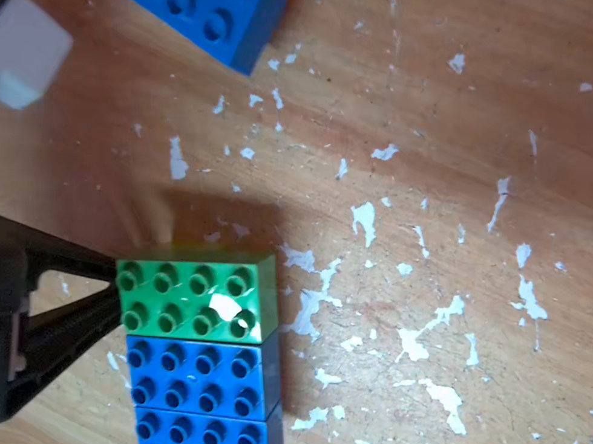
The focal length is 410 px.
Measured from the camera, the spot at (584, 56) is 15 cm away.
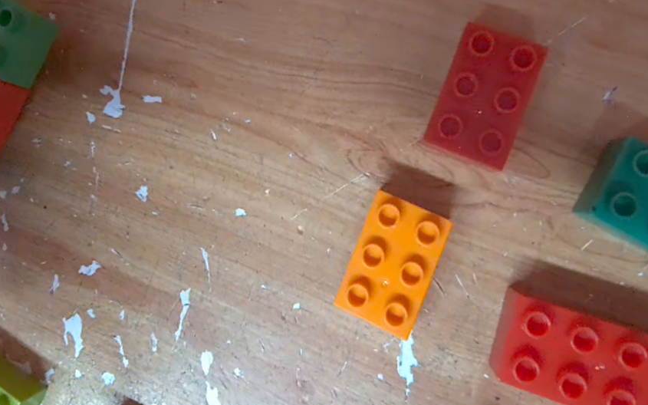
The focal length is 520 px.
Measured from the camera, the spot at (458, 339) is 23 cm away.
